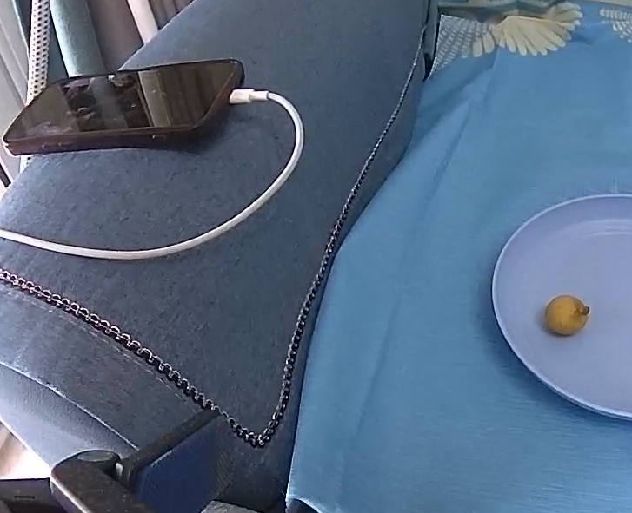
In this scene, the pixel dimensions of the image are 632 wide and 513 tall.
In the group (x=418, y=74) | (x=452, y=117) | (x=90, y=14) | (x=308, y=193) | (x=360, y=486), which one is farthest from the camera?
(x=90, y=14)

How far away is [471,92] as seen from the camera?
0.601 metres

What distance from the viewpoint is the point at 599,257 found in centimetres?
43.0

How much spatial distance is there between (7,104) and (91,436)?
939mm

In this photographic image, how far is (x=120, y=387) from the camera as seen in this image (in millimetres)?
286

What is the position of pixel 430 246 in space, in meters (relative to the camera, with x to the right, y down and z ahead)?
(0.085, -0.008, 0.474)

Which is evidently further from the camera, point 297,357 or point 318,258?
point 318,258

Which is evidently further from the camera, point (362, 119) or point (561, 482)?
point (362, 119)

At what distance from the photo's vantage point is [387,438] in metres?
0.366

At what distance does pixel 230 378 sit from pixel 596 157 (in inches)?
14.57

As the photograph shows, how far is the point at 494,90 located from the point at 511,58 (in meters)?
0.068

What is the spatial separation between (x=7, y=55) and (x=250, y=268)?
0.885 meters

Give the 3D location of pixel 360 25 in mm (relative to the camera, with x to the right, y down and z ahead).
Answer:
(33, -197, 528)

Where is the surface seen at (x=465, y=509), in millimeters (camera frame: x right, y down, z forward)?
(79, 141, 332)

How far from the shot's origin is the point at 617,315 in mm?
395

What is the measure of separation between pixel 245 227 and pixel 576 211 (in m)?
0.249

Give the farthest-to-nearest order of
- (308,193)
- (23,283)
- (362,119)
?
(362,119) > (308,193) > (23,283)

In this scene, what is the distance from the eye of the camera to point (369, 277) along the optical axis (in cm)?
44.5

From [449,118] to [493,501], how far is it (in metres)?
0.350

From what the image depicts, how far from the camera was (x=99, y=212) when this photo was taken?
1.105ft

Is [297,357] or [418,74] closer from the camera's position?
[297,357]

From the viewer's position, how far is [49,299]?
299 millimetres

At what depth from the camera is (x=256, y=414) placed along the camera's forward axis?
1.126 feet
